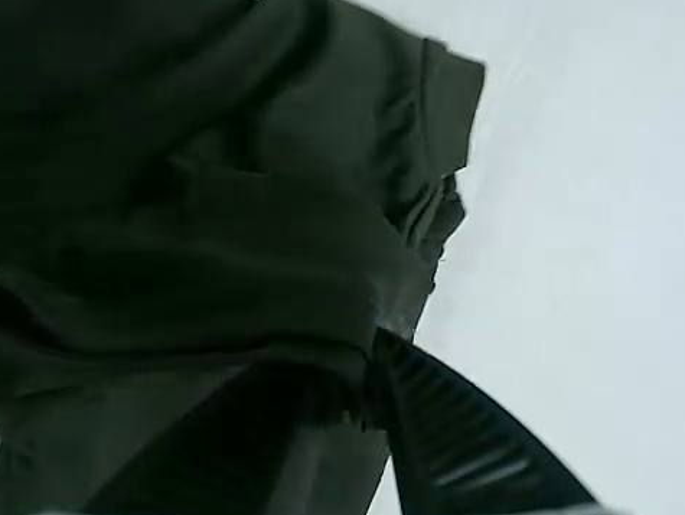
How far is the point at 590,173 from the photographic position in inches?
10.72

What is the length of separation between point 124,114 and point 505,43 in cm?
15.3

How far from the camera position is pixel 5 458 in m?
0.205

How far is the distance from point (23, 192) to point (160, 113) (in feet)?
0.150

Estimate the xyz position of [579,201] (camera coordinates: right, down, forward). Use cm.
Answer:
(10.1, -2.4, 27.0)

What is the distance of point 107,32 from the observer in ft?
0.693

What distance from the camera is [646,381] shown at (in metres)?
0.274

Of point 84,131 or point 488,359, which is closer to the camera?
point 84,131

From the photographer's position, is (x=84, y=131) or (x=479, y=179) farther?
(x=479, y=179)

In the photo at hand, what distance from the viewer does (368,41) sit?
0.232m

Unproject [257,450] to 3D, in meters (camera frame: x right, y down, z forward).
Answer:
(-0.012, 0.028, 0.098)

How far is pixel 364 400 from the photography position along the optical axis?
127mm

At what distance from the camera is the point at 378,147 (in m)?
0.231

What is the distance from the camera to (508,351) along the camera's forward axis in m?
0.258

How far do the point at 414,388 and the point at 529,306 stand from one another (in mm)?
160

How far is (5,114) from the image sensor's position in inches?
7.95

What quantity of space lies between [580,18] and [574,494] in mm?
246

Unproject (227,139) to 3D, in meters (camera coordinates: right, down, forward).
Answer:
(-0.037, -0.038, 0.214)

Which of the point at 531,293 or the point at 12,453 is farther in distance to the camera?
the point at 531,293

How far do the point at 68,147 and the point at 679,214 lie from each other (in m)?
0.248
